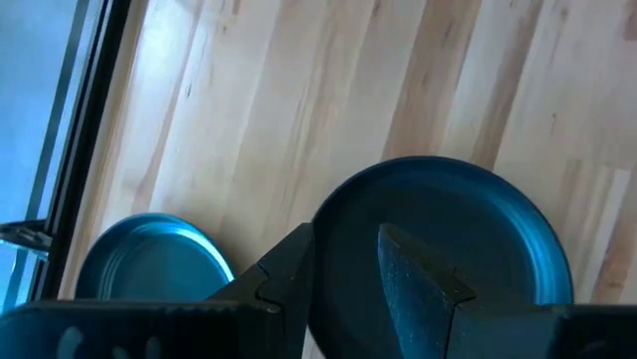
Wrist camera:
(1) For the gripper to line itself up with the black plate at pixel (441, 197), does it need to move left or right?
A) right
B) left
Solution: A
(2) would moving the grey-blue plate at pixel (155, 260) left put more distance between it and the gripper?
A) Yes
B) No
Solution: A
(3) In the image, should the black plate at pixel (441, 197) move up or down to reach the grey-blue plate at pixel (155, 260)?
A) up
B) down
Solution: B
